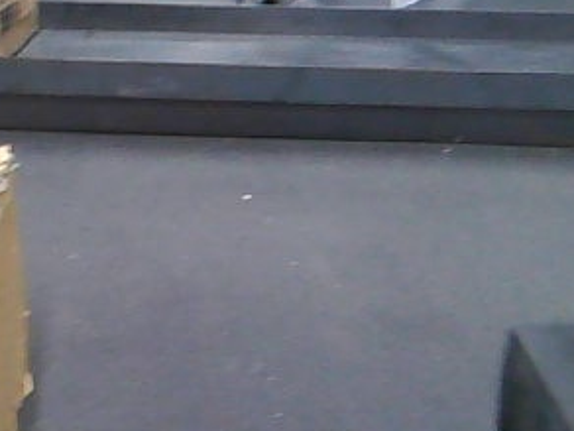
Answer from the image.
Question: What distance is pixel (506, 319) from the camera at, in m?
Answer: Estimated at 0.71 m.

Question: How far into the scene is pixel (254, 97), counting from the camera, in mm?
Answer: Roughly 896 mm.

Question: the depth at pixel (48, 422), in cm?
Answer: I'd say 58 cm.

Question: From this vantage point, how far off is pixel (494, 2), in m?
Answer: The depth is 1.60 m.

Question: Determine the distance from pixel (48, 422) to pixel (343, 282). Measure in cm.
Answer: About 25 cm apart.

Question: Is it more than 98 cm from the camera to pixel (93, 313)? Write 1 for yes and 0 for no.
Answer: 0

